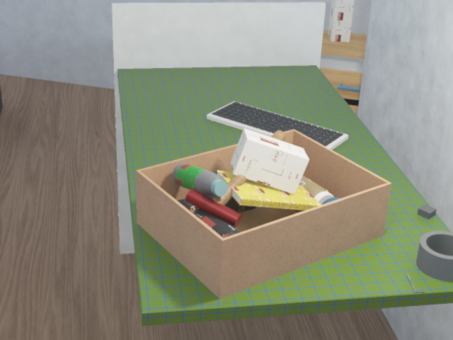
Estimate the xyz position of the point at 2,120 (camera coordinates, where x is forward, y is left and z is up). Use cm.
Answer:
(365.7, 109.7, 24.1)

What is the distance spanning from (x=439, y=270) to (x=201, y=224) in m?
0.450

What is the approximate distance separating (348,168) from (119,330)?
1059 millimetres

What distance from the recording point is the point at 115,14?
7.433 ft

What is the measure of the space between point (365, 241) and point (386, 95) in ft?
3.059

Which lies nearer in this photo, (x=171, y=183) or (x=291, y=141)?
(x=171, y=183)

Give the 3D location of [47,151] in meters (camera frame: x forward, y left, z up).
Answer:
(3.373, 0.810, 0.085)

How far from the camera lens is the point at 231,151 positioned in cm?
158.3

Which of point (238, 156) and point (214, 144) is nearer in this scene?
point (238, 156)

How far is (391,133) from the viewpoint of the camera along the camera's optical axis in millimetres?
2277

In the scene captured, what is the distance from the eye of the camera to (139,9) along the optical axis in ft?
7.449

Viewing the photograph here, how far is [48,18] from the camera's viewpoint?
4011 millimetres

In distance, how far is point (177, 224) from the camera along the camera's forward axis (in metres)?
1.372

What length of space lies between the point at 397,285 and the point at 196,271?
0.366 m

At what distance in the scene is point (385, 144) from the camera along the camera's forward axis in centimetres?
233.2

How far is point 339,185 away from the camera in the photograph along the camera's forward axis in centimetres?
158.0

